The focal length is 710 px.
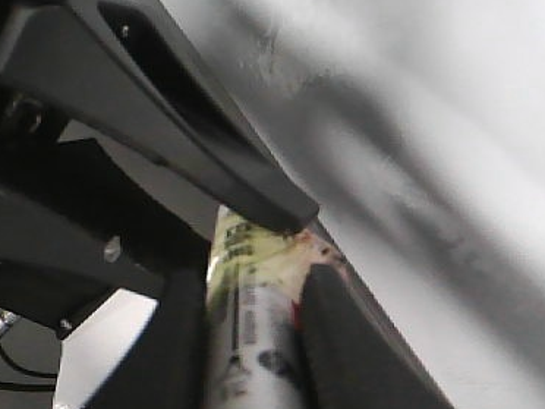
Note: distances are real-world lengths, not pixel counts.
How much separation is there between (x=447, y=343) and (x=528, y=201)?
2.76 inches

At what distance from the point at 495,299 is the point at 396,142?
6.7 cm

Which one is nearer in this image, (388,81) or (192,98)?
(192,98)

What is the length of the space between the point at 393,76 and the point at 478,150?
5.0cm

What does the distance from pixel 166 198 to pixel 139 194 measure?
3.4cm

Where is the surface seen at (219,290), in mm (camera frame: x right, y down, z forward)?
(-8, 13, 112)

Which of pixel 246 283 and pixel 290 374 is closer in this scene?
pixel 290 374

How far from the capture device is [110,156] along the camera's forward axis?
0.639 feet

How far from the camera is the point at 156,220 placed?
18.2cm

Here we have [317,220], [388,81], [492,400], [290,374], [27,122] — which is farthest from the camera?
[317,220]

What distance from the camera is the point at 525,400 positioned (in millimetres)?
230

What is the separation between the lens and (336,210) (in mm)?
319

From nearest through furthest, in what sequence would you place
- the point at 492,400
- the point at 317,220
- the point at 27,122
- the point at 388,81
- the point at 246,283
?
the point at 246,283 → the point at 27,122 → the point at 492,400 → the point at 388,81 → the point at 317,220

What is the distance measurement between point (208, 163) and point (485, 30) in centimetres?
11.5

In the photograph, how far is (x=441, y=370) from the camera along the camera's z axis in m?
0.27

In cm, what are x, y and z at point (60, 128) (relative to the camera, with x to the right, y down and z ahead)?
(-5.1, -1.8, 17.2)

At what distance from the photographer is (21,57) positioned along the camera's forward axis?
0.14m

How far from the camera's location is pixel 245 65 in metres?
0.39

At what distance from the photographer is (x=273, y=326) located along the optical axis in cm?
10.0

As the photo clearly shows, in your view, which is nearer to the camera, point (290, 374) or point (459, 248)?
point (290, 374)

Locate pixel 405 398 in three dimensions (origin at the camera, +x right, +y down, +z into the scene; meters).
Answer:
(0.014, 0.021, 0.081)

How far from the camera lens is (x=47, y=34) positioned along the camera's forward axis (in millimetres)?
144

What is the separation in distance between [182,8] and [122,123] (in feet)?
1.16
